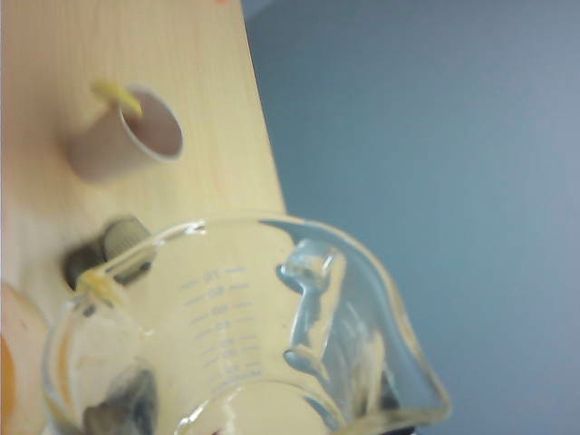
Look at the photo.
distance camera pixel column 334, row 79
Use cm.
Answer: 193
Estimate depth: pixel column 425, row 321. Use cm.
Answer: 145
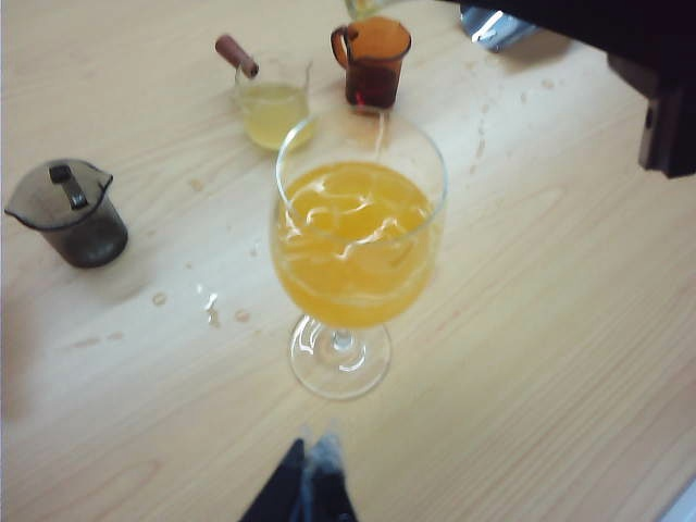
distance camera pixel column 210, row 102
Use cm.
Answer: 46
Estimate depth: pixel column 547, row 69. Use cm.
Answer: 52
